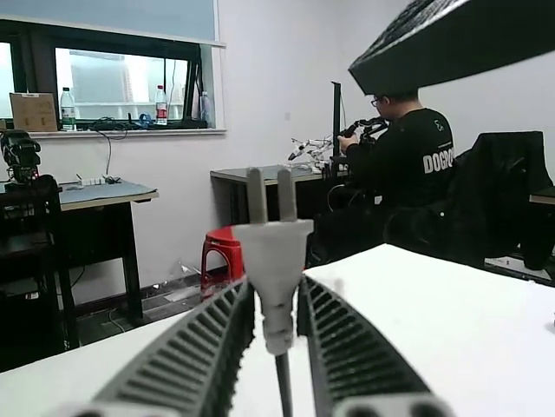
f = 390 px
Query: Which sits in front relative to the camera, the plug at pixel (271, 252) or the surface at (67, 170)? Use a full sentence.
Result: Comparing the plug at pixel (271, 252) and the surface at (67, 170), the smaller distance from the camera belongs to the plug at pixel (271, 252).
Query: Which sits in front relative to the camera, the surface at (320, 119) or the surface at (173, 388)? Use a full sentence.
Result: Comparing the surface at (320, 119) and the surface at (173, 388), the smaller distance from the camera belongs to the surface at (173, 388).
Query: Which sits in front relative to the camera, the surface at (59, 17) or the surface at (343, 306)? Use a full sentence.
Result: Comparing the surface at (59, 17) and the surface at (343, 306), the smaller distance from the camera belongs to the surface at (343, 306).
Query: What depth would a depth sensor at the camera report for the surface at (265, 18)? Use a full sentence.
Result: The surface at (265, 18) lies at roughly 246 cm from the camera.
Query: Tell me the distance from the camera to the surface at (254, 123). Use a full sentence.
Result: Along the camera's viewing axis, the surface at (254, 123) is 247 cm out.
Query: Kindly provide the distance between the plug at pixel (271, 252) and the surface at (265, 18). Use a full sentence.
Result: Between the plug at pixel (271, 252) and the surface at (265, 18), the distance is 261 cm.
